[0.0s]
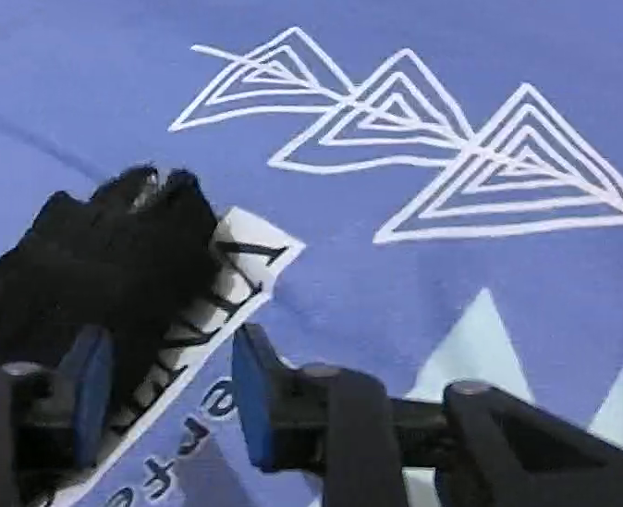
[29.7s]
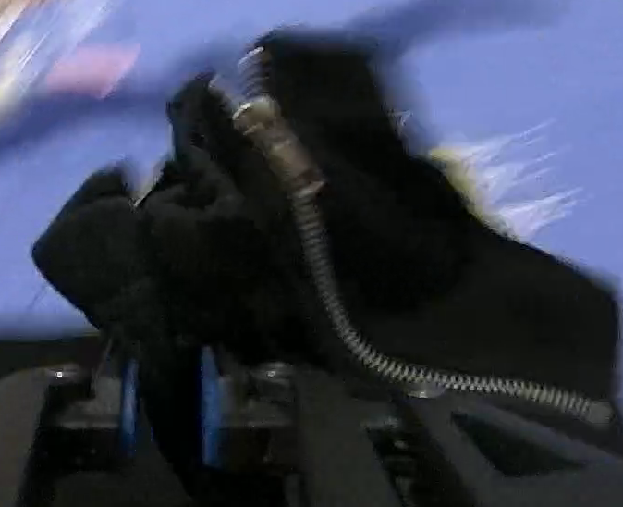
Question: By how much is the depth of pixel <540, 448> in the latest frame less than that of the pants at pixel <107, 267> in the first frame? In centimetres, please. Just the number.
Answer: 9.3

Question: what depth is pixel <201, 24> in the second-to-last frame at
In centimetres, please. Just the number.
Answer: 29.1

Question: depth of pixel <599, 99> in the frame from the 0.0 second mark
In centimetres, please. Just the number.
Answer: 21.6

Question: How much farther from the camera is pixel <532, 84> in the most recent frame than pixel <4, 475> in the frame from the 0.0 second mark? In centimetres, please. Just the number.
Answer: 44.8

